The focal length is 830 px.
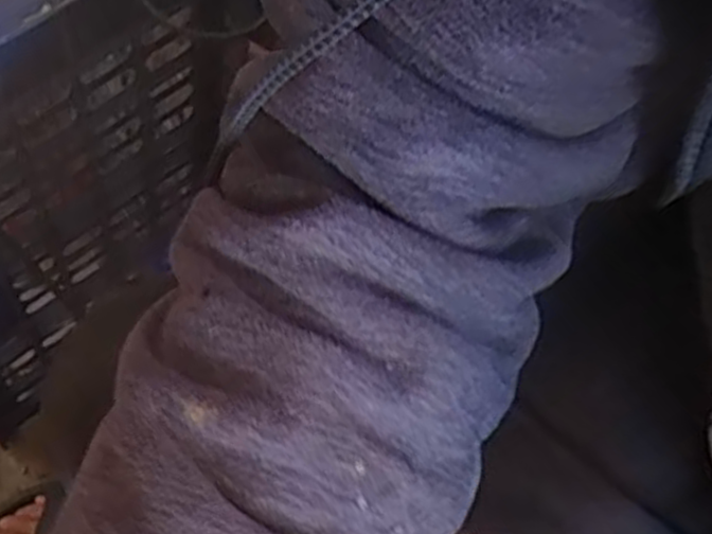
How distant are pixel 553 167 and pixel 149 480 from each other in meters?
0.137

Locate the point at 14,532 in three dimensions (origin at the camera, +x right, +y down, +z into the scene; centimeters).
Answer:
(-28.6, 22.3, 64.3)

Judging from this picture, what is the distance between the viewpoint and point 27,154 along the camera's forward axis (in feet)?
1.484

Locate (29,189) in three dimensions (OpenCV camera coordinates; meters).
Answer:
(-0.196, -0.048, 0.476)

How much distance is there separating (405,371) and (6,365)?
0.478 meters

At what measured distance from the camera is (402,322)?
232 mm

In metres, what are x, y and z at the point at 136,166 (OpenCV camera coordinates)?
(-0.150, -0.069, 0.555)

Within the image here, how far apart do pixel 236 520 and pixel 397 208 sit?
95 millimetres

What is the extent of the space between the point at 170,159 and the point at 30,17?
19.7 centimetres

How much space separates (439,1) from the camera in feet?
0.703

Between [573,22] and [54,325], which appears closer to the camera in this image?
[573,22]

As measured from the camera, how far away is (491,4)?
21.4cm

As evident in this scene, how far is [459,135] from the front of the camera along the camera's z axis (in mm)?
227

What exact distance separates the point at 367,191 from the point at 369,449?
0.070 meters

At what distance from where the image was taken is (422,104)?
0.225m

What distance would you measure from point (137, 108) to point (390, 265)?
32.4 centimetres

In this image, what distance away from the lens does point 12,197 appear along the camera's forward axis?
469 millimetres

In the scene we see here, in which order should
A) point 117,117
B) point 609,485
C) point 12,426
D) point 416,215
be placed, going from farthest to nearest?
1. point 12,426
2. point 117,117
3. point 609,485
4. point 416,215

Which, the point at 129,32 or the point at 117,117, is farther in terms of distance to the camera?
the point at 117,117

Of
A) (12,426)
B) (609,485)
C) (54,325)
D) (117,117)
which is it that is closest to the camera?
(609,485)

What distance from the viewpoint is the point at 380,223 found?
9.02 inches

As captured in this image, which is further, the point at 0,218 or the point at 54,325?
the point at 54,325

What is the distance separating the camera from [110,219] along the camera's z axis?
57.5 centimetres
